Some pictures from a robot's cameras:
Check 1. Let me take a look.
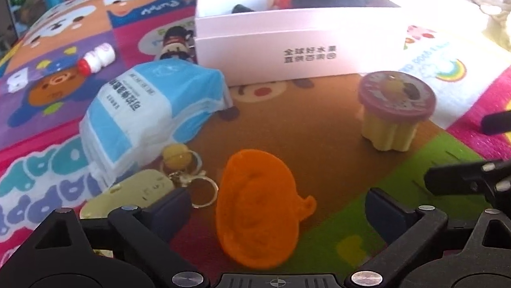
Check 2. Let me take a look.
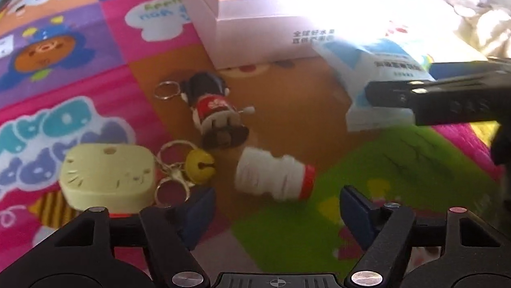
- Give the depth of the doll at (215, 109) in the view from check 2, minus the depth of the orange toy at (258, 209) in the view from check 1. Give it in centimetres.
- 6 centimetres
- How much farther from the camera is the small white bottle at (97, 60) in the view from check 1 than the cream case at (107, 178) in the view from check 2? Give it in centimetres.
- 15 centimetres
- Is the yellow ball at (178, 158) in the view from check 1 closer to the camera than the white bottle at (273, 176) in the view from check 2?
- no
